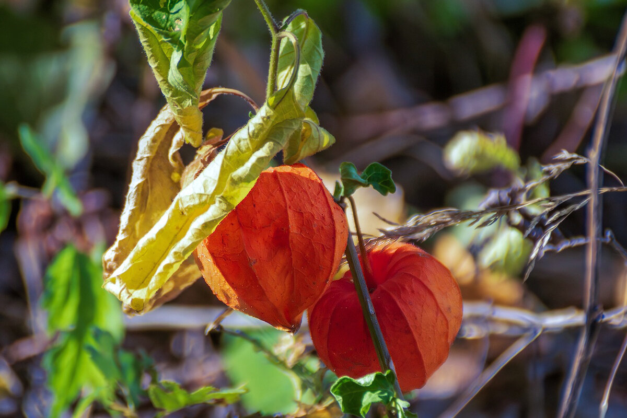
(1) Would the orange physalis husk @ 276,247 make it through a 3 centimetres-wide passage? Answer yes or no.
Solution: no
(2) Would the curled dry leaf @ 206,188 make it through a 6 centimetres-wide passage? Answer yes or no.
Solution: yes
(3) The hairy stem @ 360,240 width (cm)? Digits only.
Solution: 0.2
(4) Length of the curled dry leaf @ 206,188 (cm)? Digits only.
Solution: 9.8
(5) Range to the curved stem @ 369,308 (cm)? Digits only.
Solution: 27.0
(6) Give the depth of the hairy stem @ 360,240 relative to the camera. Report lengths in cm. Digits only.
Solution: 28.8
(7) Estimate how far the curled dry leaf @ 206,188 lies from the orange physalis husk @ 276,247 in the physical scene. Report lengths in cm. Digits only.
Solution: 2.8
